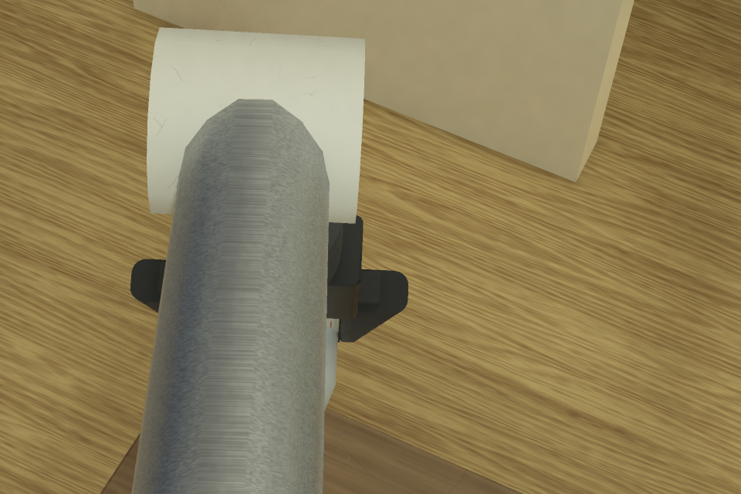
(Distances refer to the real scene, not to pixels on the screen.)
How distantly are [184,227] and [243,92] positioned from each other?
0.187 feet

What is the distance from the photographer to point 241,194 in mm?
441

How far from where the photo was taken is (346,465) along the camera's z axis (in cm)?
100.1

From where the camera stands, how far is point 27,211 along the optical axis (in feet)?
6.792

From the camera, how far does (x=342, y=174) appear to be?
48.2 centimetres

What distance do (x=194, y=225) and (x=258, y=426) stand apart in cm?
8.2

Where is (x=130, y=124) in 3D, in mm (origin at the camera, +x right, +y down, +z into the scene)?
(-323, -165, 2169)

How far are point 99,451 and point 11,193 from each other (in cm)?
40.7

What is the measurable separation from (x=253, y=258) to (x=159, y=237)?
1657 millimetres

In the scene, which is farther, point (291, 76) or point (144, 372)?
point (144, 372)

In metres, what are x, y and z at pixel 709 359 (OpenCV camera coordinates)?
(0.421, 0.139, 1.996)

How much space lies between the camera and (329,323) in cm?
73.3

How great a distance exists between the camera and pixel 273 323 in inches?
15.83

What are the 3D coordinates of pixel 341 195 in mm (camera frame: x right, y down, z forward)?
(-9, -16, 488)

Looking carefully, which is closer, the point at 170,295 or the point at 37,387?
the point at 170,295

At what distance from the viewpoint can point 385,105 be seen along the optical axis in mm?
2208

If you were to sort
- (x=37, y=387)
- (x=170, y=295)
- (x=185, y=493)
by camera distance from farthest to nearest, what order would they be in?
(x=37, y=387), (x=170, y=295), (x=185, y=493)

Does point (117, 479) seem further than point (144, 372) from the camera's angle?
No

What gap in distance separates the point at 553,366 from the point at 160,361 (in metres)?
1.604

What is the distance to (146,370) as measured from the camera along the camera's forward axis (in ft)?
6.355

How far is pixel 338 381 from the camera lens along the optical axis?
6.378 feet

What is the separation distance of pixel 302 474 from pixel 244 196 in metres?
0.097

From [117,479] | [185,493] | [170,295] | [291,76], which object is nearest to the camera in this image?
[185,493]
